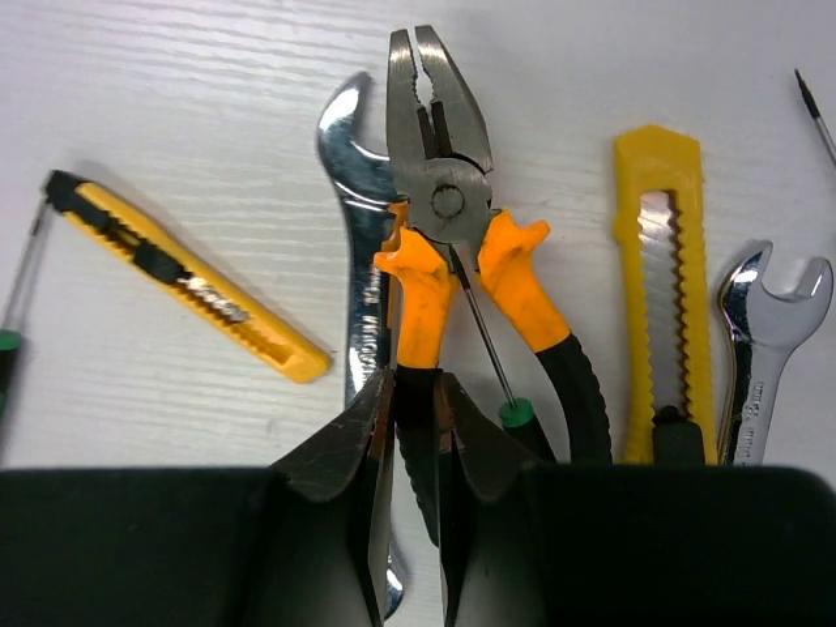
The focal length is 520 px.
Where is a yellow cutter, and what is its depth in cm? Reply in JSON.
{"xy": [118, 225], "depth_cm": 15.6}
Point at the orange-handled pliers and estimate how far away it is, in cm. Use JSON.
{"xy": [439, 149], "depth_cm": 13.3}
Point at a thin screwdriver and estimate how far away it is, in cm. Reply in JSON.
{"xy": [517, 417], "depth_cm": 15.2}
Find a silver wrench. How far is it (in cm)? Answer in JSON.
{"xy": [767, 325], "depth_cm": 15.1}
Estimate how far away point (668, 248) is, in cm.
14.9
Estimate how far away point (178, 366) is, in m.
0.171
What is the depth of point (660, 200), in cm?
14.6
